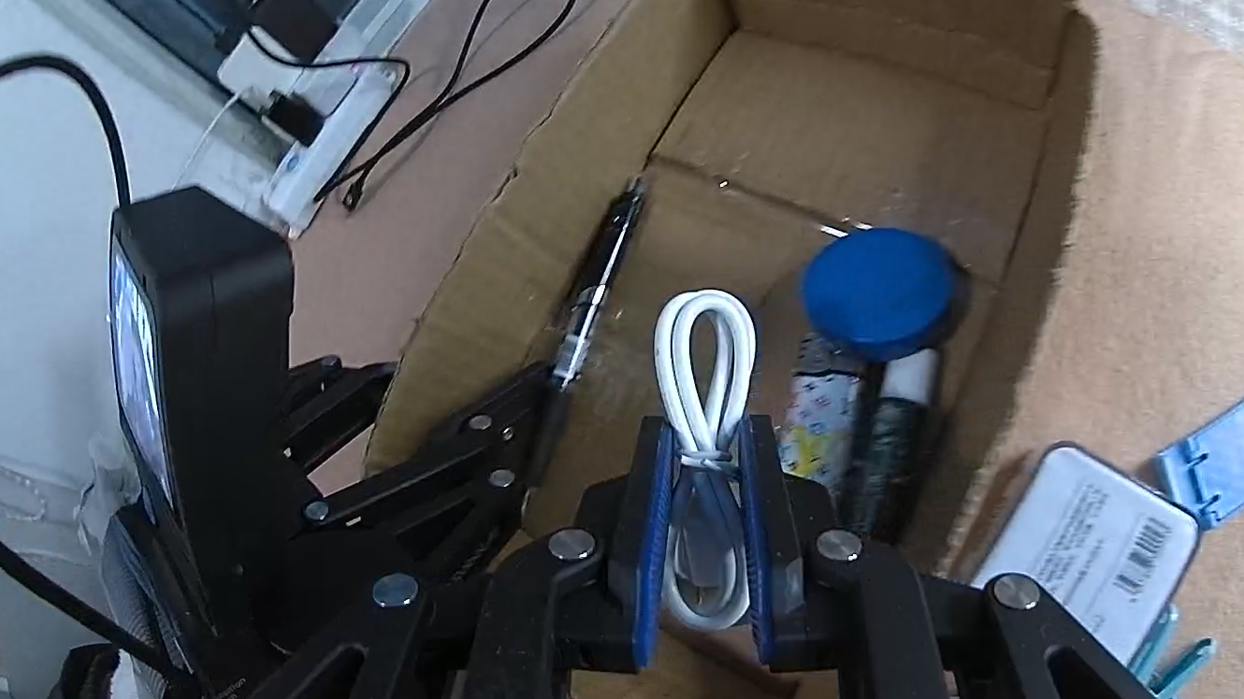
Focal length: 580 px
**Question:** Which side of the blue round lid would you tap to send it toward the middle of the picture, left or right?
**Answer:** right

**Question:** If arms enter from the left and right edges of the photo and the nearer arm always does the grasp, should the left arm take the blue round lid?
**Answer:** no

